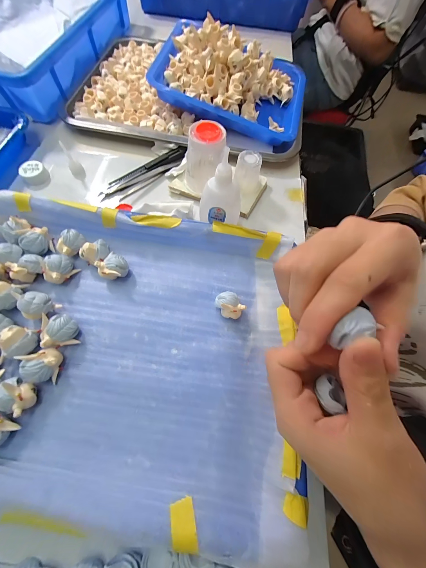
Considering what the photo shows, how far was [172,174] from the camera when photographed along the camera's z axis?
0.283m

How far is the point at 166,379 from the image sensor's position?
19.3cm

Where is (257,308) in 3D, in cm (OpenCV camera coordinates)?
(4.6, 2.5, 22.2)

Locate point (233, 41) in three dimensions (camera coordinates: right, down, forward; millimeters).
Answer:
(30, -344, 306)

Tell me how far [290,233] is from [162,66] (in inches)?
11.66

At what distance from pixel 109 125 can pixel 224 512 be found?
17.19 inches

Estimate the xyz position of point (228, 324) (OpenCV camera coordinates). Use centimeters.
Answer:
(1.6, 4.1, 21.7)

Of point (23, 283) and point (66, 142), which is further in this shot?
point (66, 142)

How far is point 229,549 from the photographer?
13.6cm

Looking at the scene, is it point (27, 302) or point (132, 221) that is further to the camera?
point (132, 221)

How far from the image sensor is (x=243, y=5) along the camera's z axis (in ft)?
1.477

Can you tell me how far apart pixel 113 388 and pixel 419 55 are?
2628 mm

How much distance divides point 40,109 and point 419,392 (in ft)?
1.738

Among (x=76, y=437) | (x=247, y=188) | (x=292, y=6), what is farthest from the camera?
(x=292, y=6)

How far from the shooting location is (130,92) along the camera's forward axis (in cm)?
32.7

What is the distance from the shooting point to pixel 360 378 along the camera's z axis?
10.1 cm

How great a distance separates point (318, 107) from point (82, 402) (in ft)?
3.645

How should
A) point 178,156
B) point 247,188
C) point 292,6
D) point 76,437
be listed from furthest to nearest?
1. point 292,6
2. point 178,156
3. point 247,188
4. point 76,437

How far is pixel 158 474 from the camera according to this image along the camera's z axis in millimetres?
167

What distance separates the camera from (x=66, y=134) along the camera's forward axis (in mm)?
312

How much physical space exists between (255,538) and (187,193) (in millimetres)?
316

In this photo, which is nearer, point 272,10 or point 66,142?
point 66,142

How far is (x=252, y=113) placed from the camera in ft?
1.013
